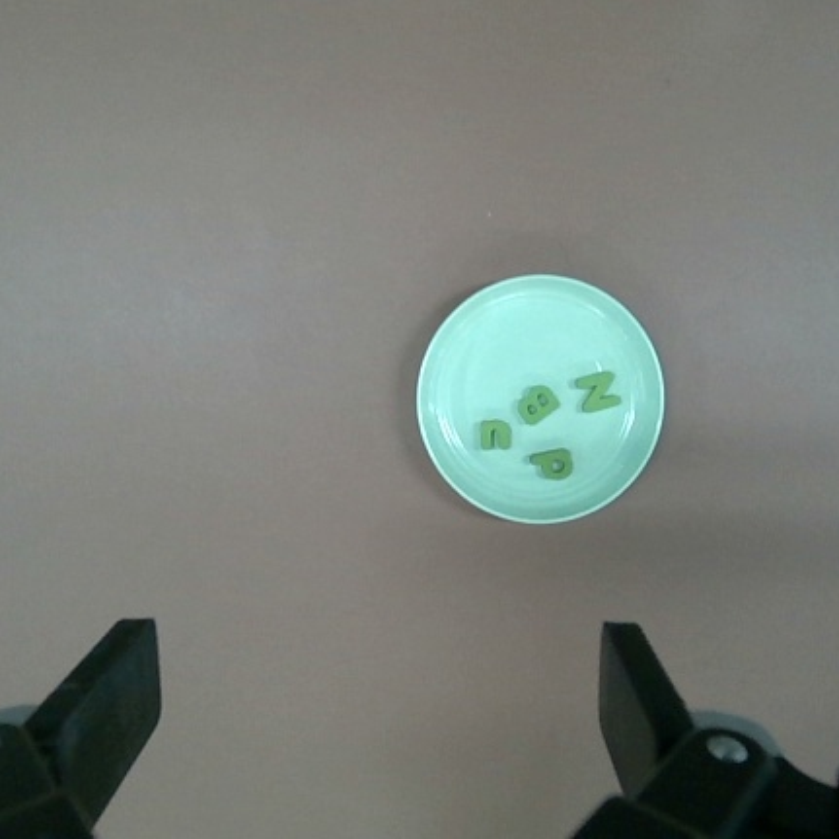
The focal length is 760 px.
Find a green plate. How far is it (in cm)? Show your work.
Pixel: (509, 343)
Edge pixels: (541, 275), (541, 524)
Span in the image = 524 - 275 = 249 px
Physical span ≈ 20.1 cm
Depth = focal length · physical span / span in the image = 760 · 20.1 / 249 = 61.3 cm
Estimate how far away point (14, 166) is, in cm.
61.0
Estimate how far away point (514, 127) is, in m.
0.626
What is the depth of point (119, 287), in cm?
61.6
